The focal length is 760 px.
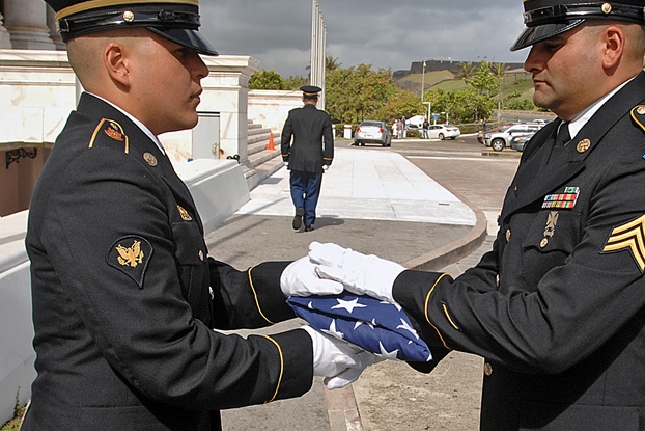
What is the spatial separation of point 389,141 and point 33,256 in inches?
1487

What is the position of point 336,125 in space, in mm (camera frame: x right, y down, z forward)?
(1048, -6591, 55565)

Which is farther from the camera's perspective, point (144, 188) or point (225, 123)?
point (225, 123)

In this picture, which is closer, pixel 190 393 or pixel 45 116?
pixel 190 393

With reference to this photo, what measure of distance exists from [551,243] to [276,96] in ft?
110

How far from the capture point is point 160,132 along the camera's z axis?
212cm

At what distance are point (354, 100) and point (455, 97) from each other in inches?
470

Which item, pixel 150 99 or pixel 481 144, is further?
pixel 481 144

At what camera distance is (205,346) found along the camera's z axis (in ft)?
5.45

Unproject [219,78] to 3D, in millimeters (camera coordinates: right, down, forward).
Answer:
(-1946, -2595, 14561)

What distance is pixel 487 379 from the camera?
2151 mm

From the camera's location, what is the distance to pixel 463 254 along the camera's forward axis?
982 centimetres

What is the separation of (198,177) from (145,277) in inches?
355

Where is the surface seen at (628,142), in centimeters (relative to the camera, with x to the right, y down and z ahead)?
(77, -18, 186)

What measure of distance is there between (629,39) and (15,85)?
13316mm

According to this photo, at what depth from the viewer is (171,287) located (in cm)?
168

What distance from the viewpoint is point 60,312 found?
1.74 metres

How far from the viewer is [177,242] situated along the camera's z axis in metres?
1.84

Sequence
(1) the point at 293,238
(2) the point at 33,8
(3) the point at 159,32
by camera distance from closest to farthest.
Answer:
1. (3) the point at 159,32
2. (1) the point at 293,238
3. (2) the point at 33,8

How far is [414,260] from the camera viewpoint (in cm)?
867

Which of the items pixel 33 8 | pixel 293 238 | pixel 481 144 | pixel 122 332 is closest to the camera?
pixel 122 332

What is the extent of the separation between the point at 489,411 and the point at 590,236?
0.64m

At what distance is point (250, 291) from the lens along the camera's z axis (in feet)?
7.64
